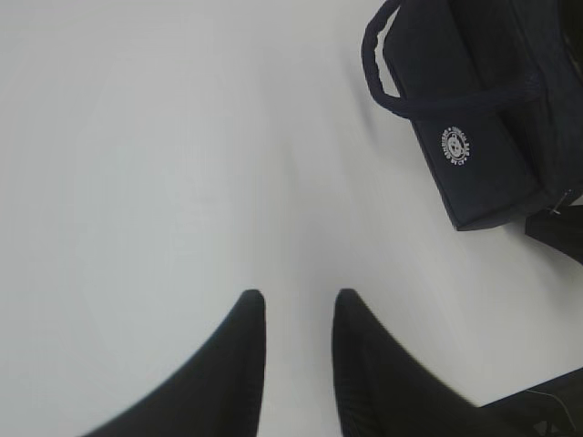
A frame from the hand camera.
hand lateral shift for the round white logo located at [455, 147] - 13.8cm right
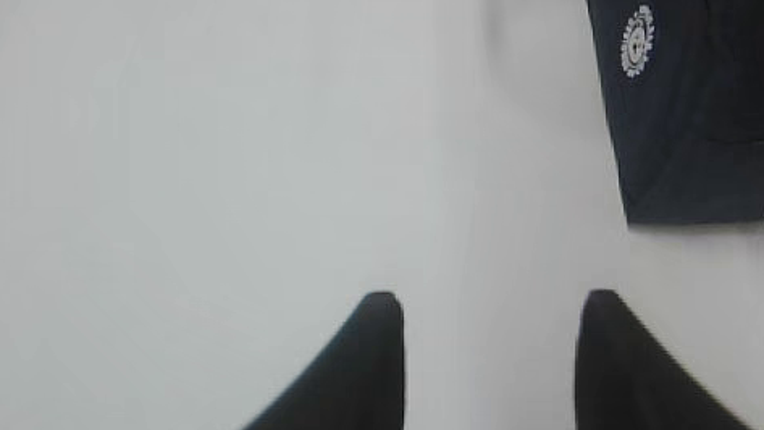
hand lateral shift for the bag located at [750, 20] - 9.6cm right
